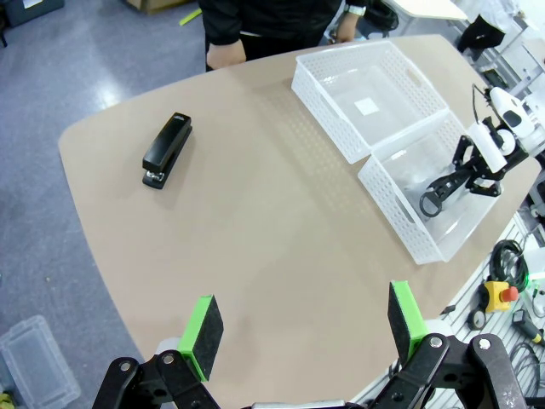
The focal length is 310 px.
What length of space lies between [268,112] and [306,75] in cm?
9.5

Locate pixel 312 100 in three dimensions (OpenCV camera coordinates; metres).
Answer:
(0.072, -0.196, 0.530)

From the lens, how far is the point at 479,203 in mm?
561

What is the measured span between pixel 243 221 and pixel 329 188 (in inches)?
6.18

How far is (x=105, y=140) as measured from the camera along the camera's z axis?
441 millimetres

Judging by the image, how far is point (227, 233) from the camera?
437 millimetres

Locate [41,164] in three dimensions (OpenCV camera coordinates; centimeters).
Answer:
(-120.7, -23.5, 127.5)

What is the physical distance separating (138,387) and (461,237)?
536mm

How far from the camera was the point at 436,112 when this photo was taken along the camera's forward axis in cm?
60.1

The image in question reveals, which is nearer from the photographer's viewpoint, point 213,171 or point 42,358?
point 213,171

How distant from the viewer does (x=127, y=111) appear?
46.9 cm

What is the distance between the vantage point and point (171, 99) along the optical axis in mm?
497

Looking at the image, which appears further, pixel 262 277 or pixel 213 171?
pixel 213 171

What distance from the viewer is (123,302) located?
0.366 meters

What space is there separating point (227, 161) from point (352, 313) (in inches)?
11.94

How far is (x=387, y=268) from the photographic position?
0.479 meters

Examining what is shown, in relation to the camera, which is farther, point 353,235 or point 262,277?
point 353,235

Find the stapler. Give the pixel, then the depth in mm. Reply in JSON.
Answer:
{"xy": [168, 150], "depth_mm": 404}
